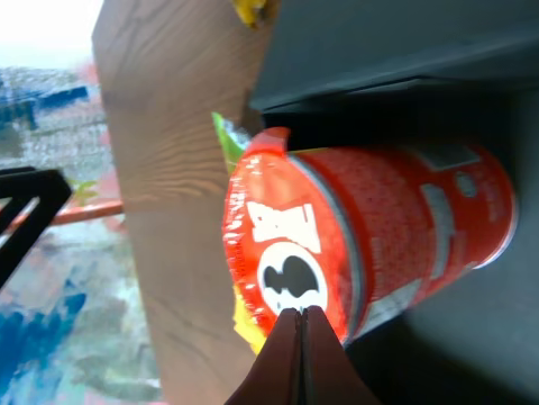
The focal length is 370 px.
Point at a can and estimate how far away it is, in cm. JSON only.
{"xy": [361, 225], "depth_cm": 10.0}
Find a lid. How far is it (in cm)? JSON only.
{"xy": [285, 237], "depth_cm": 11.5}
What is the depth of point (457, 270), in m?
0.133
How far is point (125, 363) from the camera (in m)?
1.008
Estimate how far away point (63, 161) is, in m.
0.916
